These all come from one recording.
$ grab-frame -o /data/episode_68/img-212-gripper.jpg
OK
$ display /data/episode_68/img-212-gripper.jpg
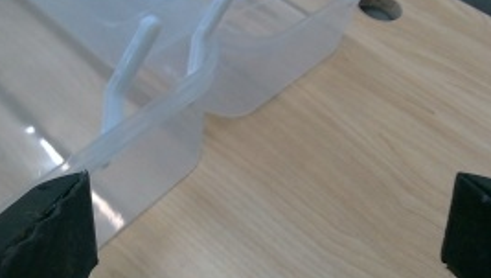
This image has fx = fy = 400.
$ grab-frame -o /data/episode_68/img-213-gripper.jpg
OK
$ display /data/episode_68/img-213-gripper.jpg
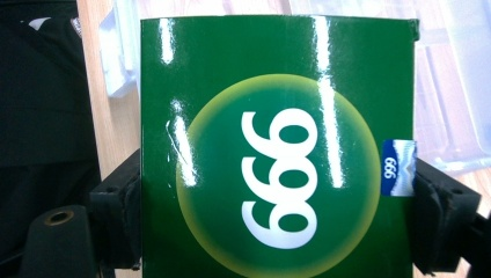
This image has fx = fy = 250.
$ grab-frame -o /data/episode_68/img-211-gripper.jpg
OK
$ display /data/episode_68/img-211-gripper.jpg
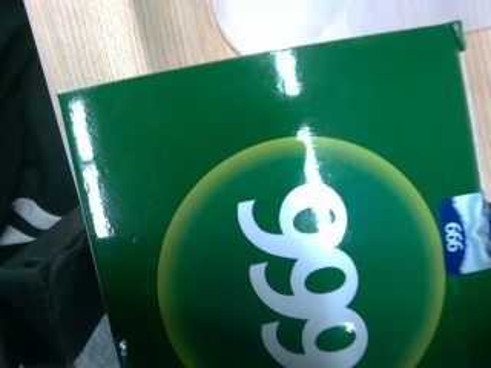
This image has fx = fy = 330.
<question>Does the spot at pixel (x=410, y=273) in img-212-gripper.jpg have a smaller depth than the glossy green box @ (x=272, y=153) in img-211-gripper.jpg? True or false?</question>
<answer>False</answer>
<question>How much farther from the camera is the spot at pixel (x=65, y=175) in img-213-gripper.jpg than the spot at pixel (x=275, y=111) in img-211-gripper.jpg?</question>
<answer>22.1 centimetres</answer>
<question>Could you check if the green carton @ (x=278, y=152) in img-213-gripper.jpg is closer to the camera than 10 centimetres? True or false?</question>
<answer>True</answer>
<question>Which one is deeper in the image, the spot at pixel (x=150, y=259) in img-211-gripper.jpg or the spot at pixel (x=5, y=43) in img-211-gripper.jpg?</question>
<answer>The spot at pixel (x=5, y=43) in img-211-gripper.jpg</answer>
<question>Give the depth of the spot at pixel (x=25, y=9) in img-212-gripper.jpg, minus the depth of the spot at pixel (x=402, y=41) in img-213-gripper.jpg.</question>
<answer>31.3 centimetres</answer>
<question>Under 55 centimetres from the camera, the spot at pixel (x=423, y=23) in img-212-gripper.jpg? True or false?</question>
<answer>True</answer>
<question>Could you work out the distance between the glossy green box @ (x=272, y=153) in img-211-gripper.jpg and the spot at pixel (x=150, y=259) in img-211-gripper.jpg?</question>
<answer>Around 3.0 centimetres</answer>
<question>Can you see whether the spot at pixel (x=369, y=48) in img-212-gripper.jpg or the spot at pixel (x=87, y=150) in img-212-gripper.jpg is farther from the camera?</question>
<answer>The spot at pixel (x=369, y=48) in img-212-gripper.jpg</answer>
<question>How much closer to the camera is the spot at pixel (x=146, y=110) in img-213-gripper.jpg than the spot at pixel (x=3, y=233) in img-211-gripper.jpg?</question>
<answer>19.4 centimetres</answer>
